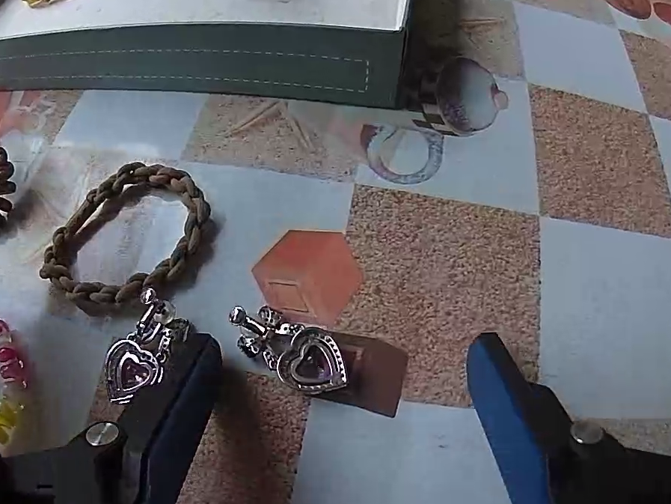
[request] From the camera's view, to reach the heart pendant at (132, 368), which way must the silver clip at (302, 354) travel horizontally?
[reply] left
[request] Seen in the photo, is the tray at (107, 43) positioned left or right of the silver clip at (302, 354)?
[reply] left
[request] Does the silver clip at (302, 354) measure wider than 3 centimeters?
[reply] nope
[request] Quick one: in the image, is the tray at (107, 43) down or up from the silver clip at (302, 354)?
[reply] up
